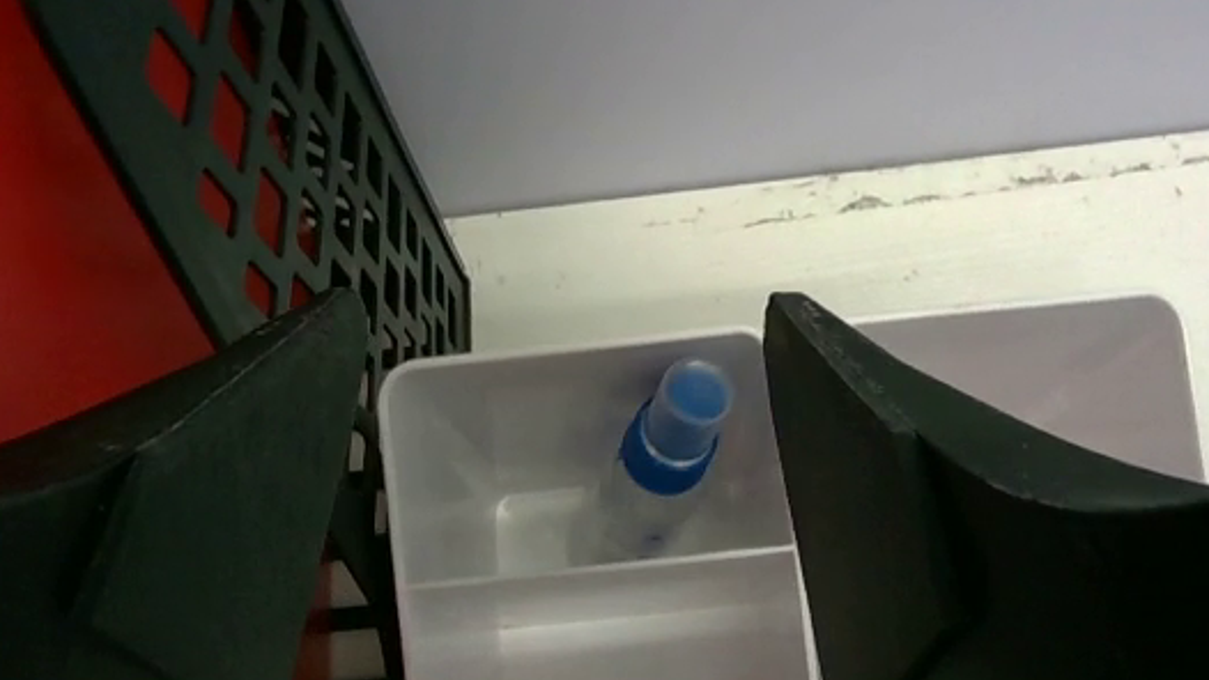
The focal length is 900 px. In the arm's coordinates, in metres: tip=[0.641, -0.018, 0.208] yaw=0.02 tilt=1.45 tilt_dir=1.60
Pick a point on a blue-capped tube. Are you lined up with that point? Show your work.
Blue-capped tube: pixel (672, 442)
Spot straight below the gripper: (619, 550)
Offset right in the image ≈ 0.018 m
Offset up in the image ≈ 0.004 m
Image right, in the arm's axes = (cos(yaw), sin(yaw)) = (cos(0.02), sin(0.02)) = (1.000, 0.020)
Image up, in the arm's axes = (-sin(yaw), cos(yaw)) = (-0.020, 1.000)
Move = offset right · image right + offset up · image up = 0.018 · (1.000, 0.020) + 0.004 · (-0.020, 1.000) = (0.018, 0.004) m
Target = tip + move = (0.641, -0.018) + (0.018, 0.004) = (0.659, -0.014) m
Distance to move = √(0.018² + 0.004²) = 0.018 m
Lined up (within 0.02 m)? 0.018 < 0.02, so yes
